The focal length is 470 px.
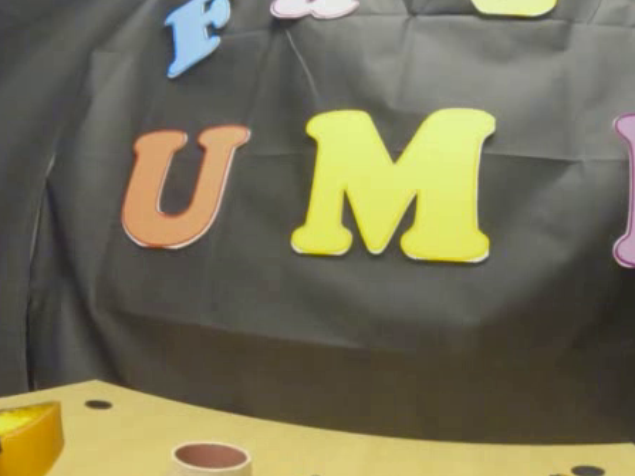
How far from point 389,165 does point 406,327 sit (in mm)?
326

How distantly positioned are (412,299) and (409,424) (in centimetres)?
26.2

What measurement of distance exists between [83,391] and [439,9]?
121.3cm

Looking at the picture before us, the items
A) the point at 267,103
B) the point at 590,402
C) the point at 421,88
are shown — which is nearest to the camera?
the point at 590,402

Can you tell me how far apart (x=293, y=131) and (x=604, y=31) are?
682 millimetres

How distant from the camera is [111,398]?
85.8 centimetres

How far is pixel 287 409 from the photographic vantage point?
826mm

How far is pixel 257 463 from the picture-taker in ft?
1.966

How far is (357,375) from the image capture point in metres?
0.773

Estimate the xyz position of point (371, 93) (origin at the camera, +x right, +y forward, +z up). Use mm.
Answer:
(91, 854, 323)

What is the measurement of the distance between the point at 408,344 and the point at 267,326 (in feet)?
0.880

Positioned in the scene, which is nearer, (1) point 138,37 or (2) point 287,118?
(2) point 287,118

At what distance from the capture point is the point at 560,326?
2.107 ft

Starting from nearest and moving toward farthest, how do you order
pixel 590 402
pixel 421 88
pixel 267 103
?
pixel 590 402 < pixel 421 88 < pixel 267 103

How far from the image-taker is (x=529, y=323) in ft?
2.165

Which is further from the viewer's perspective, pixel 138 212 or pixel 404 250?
pixel 138 212

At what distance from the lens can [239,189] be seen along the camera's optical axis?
924 millimetres

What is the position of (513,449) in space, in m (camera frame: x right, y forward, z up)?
(0.314, 0.641, -0.409)

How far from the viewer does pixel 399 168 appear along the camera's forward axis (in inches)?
31.35

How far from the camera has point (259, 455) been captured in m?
0.636

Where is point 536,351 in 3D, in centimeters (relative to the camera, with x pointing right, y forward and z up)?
(35.0, 65.8, -21.0)

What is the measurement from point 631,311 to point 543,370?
188 millimetres
